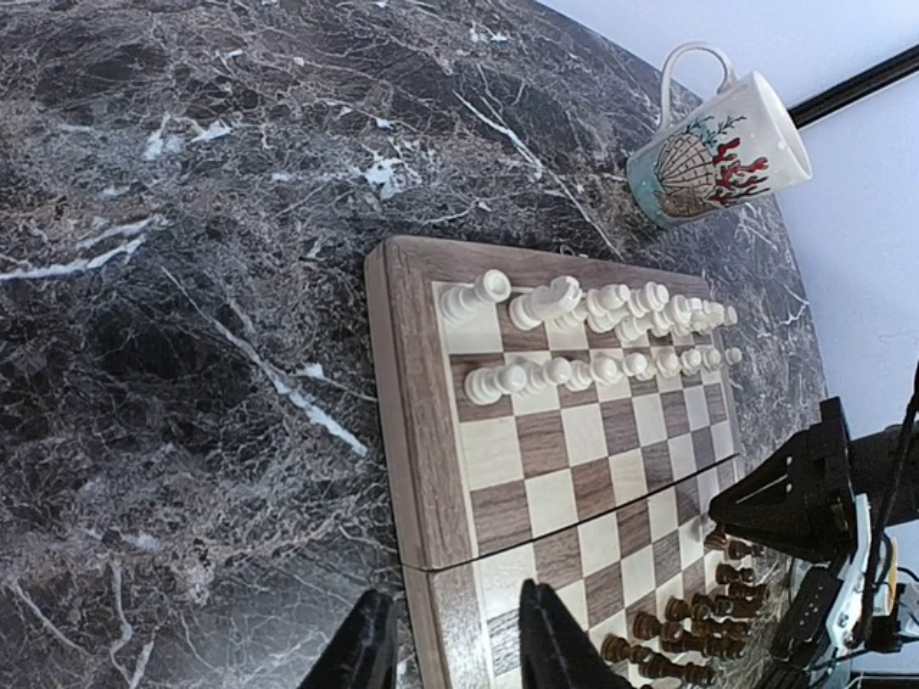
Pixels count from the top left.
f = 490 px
[INFO] the mug distance from fingertips: 34.5 cm
